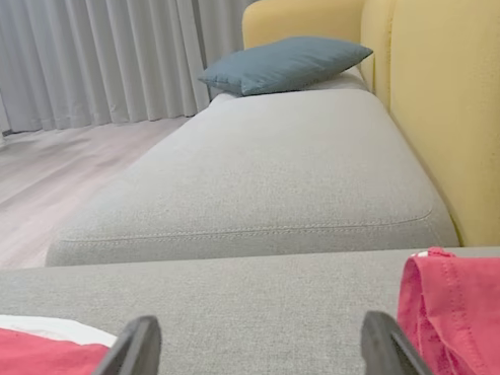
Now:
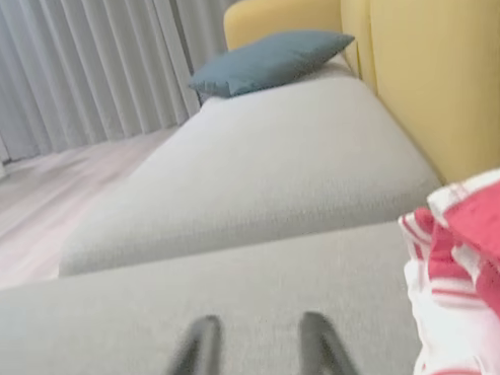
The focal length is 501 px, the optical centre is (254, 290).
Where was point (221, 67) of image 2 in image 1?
[235, 64]
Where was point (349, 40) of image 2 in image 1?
[367, 53]
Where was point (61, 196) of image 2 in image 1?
[58, 174]
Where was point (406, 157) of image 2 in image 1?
[415, 182]
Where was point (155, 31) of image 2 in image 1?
[173, 20]
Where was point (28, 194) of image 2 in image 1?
[25, 168]
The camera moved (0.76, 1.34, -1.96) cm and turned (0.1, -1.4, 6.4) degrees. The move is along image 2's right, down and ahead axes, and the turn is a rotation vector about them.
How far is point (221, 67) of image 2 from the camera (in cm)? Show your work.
In image 1: (235, 64)
Lens distortion: small
Corrected for the turn = (235, 64) rotated by (-0.1, 1.4, -6.4) degrees = (222, 68)
Parallax in x = 222 - 221 = 1 px, too small to triangulate
Depth ~ 177.3 cm
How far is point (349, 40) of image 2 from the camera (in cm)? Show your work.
In image 1: (367, 53)
Lens distortion: small
Corrected for the turn = (367, 53) rotated by (-0.1, 1.4, -6.4) degrees = (353, 41)
Parallax in x = 353 - 349 = 4 px, too small to triangulate
Depth ~ 167.6 cm
